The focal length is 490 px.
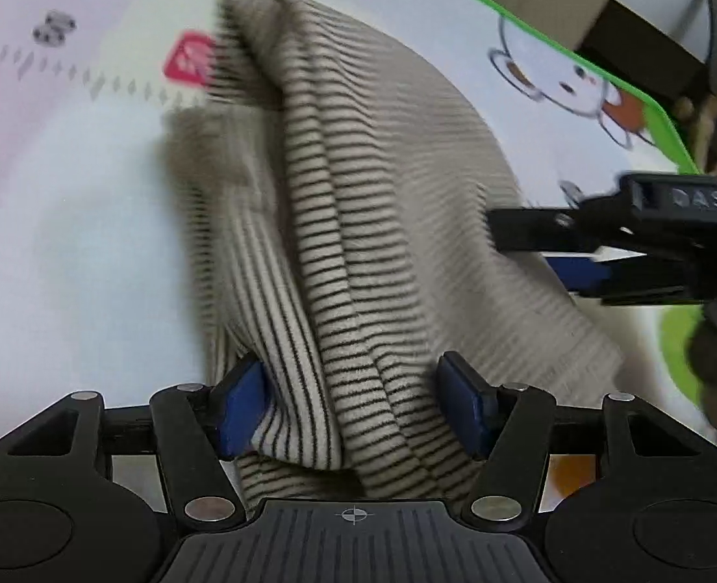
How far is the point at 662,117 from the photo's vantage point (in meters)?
0.53

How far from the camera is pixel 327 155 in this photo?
137 millimetres

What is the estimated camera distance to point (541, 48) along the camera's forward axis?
47.2 centimetres

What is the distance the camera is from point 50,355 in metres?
0.15

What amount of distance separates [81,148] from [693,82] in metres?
0.99

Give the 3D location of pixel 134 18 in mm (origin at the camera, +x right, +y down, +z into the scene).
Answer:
(-146, -174, 257)

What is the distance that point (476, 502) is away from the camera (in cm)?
6.6

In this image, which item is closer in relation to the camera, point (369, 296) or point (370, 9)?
point (369, 296)

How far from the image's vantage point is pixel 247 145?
0.15m

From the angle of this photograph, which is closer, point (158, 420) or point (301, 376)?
point (158, 420)

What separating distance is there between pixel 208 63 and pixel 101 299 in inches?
6.86

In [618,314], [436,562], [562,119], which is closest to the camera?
[436,562]

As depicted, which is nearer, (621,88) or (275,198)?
(275,198)

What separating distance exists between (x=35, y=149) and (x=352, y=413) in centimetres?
18.9

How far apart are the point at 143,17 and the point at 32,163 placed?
0.472 ft

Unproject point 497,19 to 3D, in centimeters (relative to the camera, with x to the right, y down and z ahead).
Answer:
(14.9, -28.4, 44.5)

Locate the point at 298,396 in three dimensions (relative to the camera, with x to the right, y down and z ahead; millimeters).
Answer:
(-16, 29, 132)

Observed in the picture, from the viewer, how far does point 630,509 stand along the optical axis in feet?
0.19

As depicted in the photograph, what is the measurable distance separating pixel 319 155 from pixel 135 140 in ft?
0.43

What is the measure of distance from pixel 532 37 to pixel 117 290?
503 millimetres

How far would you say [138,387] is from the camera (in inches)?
6.27

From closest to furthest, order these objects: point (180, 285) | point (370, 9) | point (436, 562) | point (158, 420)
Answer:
point (436, 562) < point (158, 420) < point (180, 285) < point (370, 9)

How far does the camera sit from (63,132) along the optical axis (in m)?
0.20
